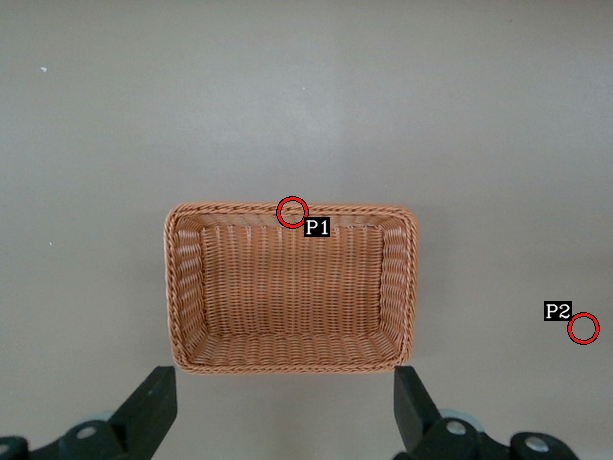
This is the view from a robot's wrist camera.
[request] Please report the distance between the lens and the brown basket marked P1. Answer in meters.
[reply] 0.494 m.
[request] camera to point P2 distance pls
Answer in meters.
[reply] 0.610 m.
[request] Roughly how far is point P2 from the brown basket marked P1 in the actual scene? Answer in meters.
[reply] 0.525 m.
